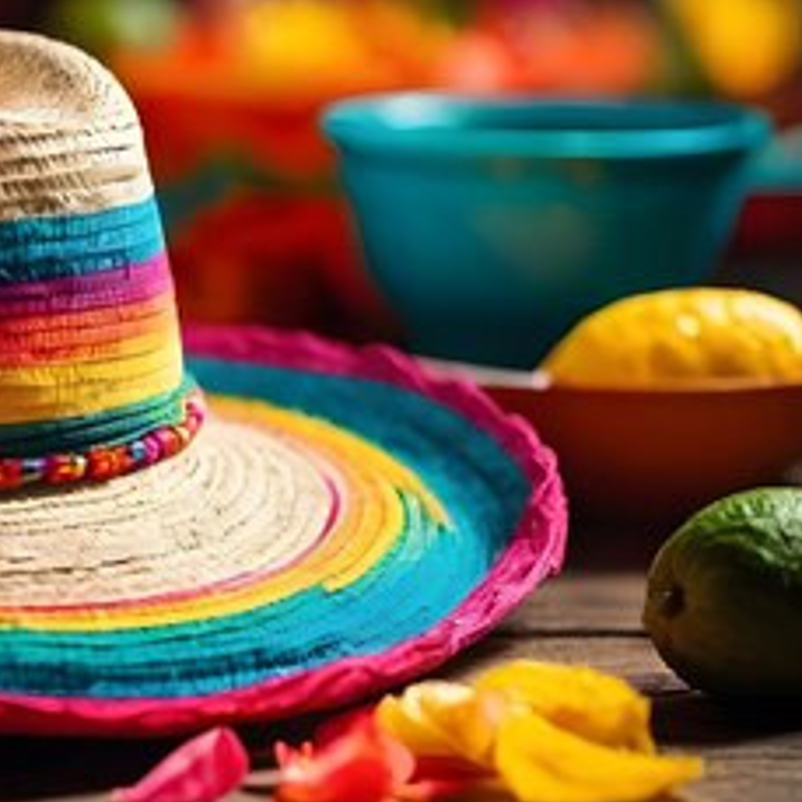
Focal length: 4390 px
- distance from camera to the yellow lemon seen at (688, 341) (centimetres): 124
